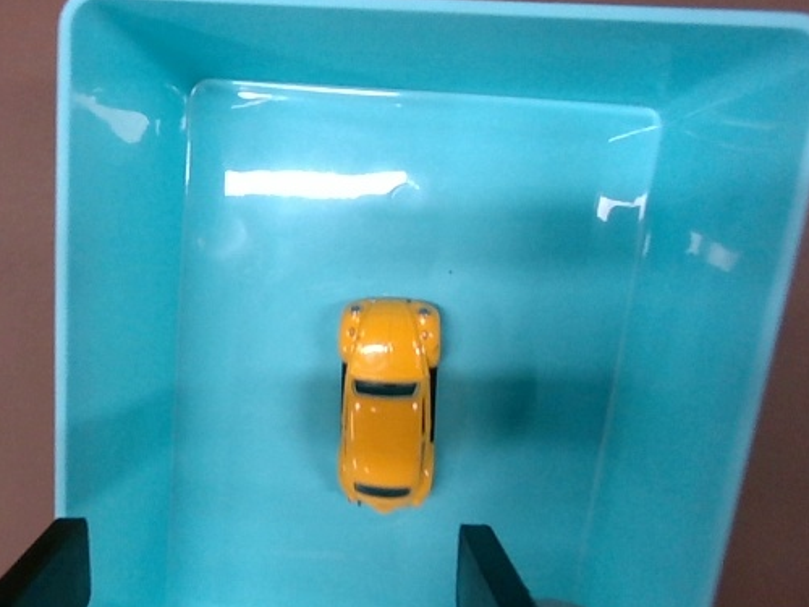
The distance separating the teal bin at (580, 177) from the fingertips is 221 millimetres.
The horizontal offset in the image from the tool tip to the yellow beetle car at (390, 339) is 45 millimetres right.
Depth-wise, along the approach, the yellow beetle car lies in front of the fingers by 127 millimetres.
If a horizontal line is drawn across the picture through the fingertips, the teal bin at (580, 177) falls above it.
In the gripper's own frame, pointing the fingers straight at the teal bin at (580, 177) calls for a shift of 132 millimetres right and 118 millimetres up.
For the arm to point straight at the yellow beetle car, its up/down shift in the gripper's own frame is 44 millimetres up.
